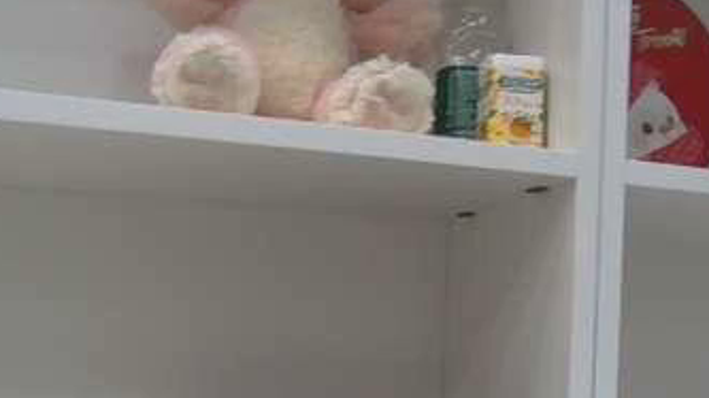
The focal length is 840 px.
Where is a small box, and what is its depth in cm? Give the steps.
Location: (514, 94)
Edges: (480, 100), (546, 100)
Apparent span = 546 - 480 = 66 px
Real span ≈ 4.9 cm
Depth = focal length * real span / apparent span = 840 * 4.9 / 66 = 62.4 cm
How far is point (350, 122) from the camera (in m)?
0.566
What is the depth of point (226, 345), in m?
0.748
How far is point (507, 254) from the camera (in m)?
0.681
